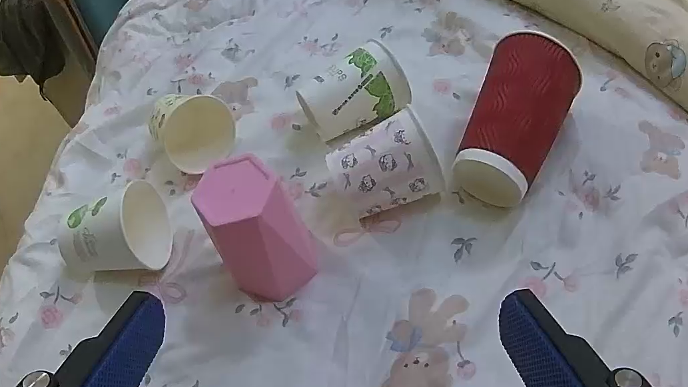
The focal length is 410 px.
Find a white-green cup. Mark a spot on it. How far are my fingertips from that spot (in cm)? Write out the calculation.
Where the fingertips would meet: pixel (334, 291), depth ≈ 12.9 cm
White-green cup: pixel (354, 90), depth ≈ 32.9 cm
Forward = object depth - fingertip depth = 32.9 - 12.9 = 20.0 cm
Right of the fingertips ≈ 1.8 cm
Down from the fingertips ≈ -10.7 cm
Distance = sqrt(forward^2 + right^2 + down^2) = sqrt(20.0^2 + 1.8^2 + (-10.7)^2) = 22.8 cm
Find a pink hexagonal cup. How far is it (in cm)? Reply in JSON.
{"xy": [257, 232], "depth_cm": 22.5}
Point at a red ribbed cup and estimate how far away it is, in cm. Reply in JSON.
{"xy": [520, 114], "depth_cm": 27.7}
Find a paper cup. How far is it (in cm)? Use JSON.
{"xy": [114, 232], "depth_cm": 26.1}
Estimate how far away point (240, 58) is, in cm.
46.3
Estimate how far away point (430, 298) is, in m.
0.261
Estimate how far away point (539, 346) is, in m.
0.084
